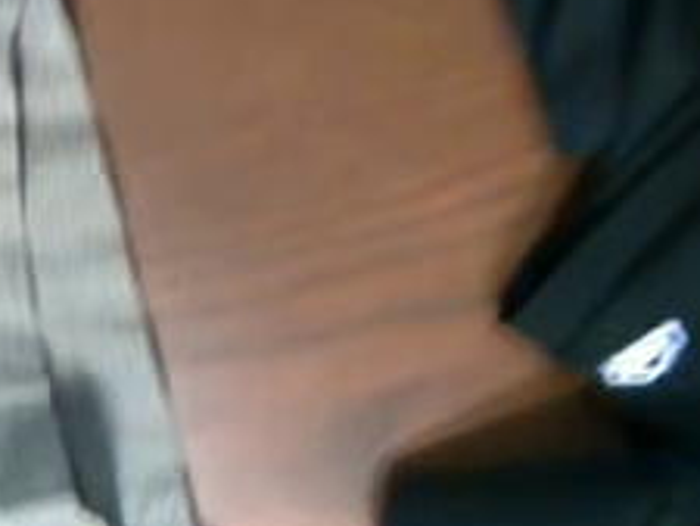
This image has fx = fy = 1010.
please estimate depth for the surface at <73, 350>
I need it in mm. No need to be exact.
241 millimeters
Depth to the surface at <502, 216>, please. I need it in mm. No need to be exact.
256 millimeters
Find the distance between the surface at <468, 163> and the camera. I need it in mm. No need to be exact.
251 millimeters
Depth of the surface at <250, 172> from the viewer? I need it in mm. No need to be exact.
241 millimeters
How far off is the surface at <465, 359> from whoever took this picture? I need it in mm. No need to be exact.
262 millimeters
